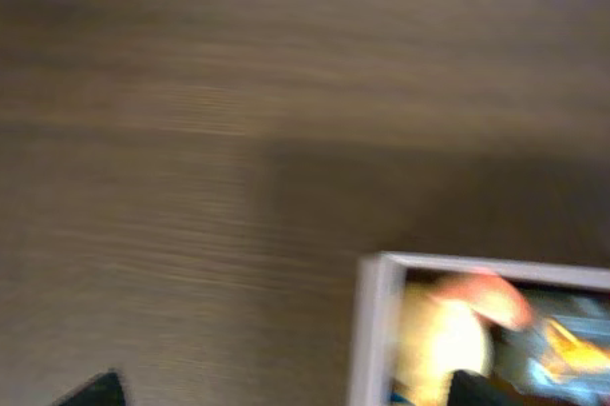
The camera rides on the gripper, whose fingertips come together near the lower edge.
Is the separation between the yellow toy at pixel <436, 350> and the tool tip below 200 millimetres? Reply YES or NO. YES
Ignoring left-right and up-down, how far ahead of the fingers along the gripper's axis is the car at pixel <609, 350>? Roughly 88 millimetres
Which way, and how far, should the hand shift sideways to be centered on the car at pixel <609, 350>? Right by 151 millimetres
